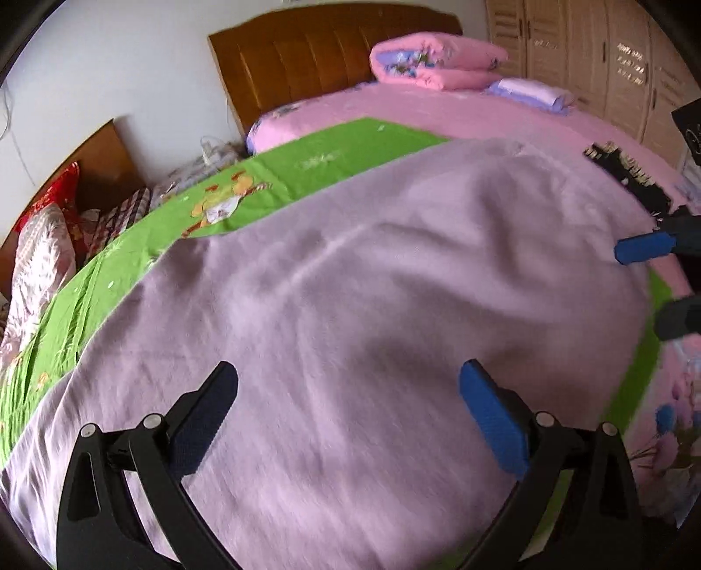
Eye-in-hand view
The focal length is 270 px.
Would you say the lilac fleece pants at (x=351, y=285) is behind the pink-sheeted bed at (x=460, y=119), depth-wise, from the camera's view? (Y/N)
N

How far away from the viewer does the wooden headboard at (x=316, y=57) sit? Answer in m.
1.015 m

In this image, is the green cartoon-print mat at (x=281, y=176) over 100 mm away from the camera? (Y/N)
Y

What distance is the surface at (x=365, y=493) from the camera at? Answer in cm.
9.5 cm

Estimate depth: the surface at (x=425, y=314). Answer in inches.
5.8 in

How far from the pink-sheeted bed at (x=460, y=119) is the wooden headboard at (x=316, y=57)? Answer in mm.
900 mm

